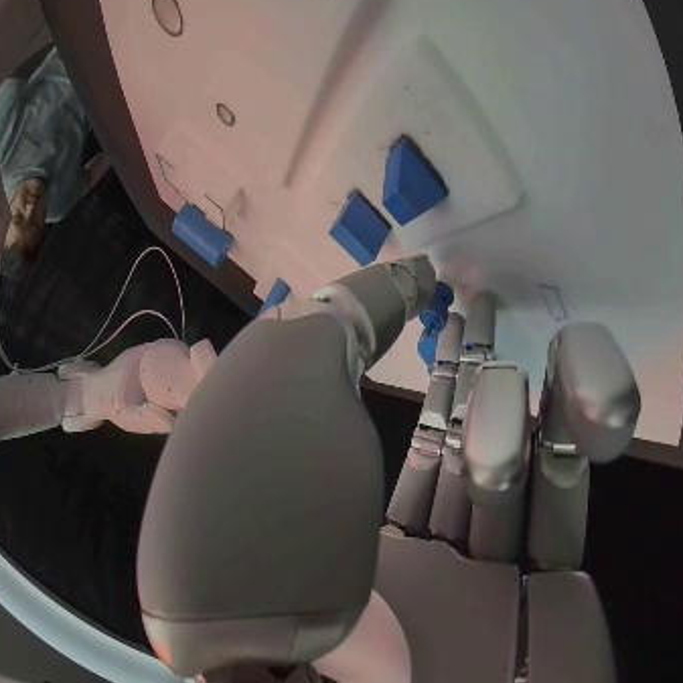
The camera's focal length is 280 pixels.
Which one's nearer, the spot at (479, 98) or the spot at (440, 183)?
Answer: spot at (479, 98)
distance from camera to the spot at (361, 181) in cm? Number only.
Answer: 10.8
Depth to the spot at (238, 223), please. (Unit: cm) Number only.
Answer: 23.9
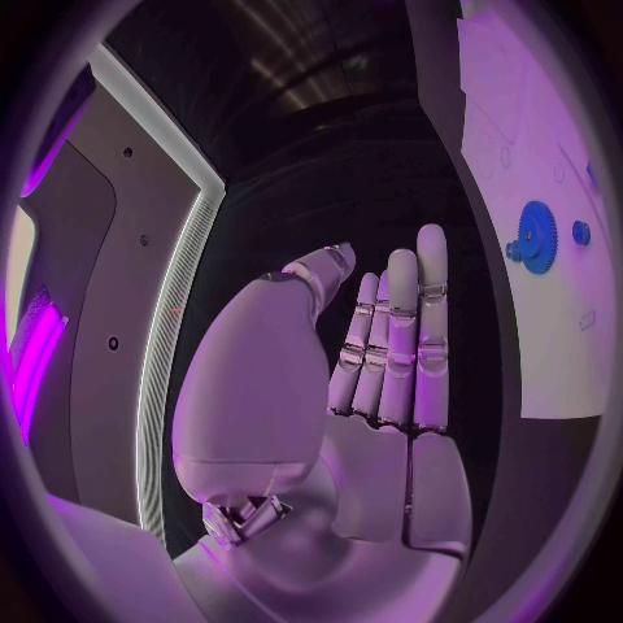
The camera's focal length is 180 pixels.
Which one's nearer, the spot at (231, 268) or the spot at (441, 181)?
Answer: spot at (441, 181)
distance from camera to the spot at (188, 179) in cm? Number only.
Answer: 131.2
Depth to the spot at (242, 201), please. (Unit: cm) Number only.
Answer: 122.3
